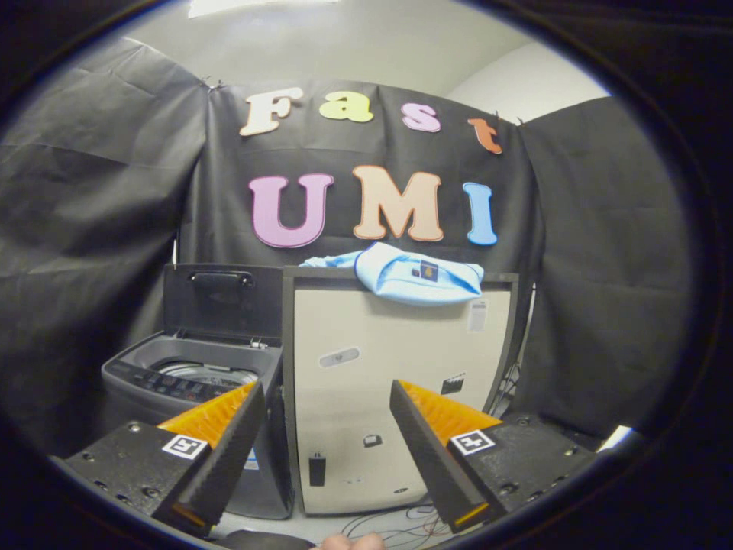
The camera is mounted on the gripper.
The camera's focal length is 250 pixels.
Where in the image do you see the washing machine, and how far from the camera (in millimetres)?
<185, 389>, 294 mm
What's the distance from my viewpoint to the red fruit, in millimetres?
I can't see the red fruit here.
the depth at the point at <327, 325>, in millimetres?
The camera is 302 mm from the point at <327, 325>.
